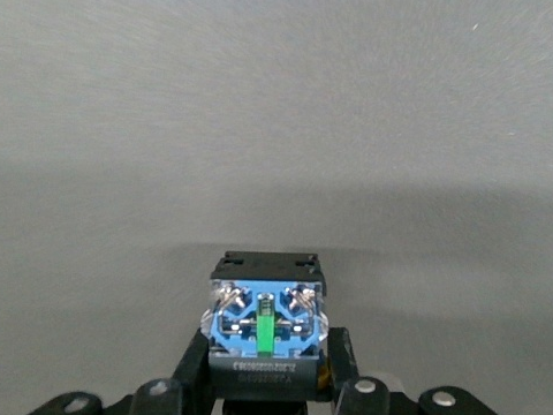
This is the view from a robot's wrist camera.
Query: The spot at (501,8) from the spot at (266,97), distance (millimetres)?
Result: 101 mm
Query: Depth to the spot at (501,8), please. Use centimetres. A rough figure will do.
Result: 17 cm
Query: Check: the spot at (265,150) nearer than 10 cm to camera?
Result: No
